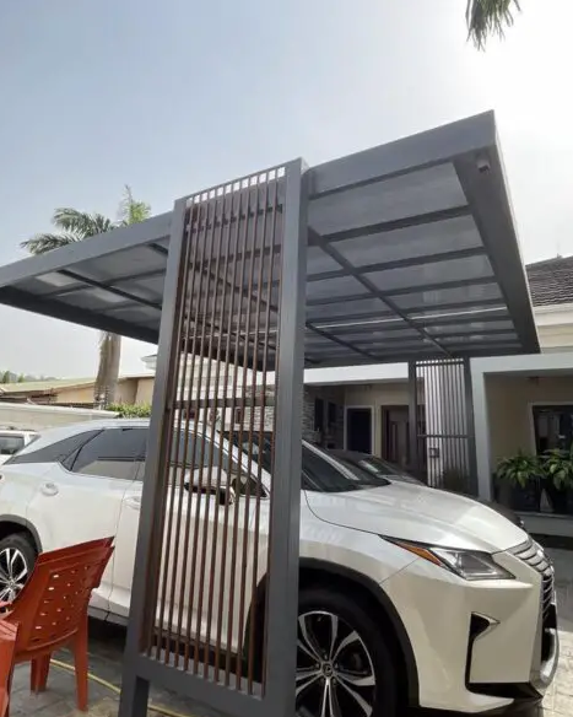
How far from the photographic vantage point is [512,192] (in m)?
3.04

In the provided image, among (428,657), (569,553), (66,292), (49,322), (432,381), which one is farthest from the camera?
(432,381)

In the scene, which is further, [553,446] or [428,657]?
[553,446]

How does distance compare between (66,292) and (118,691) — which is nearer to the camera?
(118,691)

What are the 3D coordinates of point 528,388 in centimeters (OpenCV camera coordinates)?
(538, 66, 1018)

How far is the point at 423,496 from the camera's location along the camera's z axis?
3.57 metres

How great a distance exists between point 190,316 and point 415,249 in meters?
1.88

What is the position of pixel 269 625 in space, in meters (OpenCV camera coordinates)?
(-0.07, 1.24, 2.29)

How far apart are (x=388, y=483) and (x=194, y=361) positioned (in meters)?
2.05

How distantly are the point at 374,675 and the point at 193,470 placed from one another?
1413 millimetres

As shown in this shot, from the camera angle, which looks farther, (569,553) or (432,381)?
(432,381)

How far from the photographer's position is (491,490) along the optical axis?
8.85 metres

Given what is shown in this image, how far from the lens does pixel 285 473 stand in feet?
7.79

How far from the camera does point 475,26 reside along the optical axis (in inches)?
170

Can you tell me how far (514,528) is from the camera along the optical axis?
3.22 metres

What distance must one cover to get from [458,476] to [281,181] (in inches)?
288

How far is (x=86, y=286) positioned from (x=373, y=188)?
3171 mm

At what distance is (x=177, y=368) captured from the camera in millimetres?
3001

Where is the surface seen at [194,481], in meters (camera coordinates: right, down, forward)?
(-0.51, 0.69, 2.78)

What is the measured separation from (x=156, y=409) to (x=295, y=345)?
1046mm

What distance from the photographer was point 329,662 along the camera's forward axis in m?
2.63

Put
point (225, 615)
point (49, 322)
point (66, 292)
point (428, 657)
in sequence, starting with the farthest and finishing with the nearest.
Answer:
1. point (49, 322)
2. point (66, 292)
3. point (225, 615)
4. point (428, 657)

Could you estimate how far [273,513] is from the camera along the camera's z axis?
2359mm
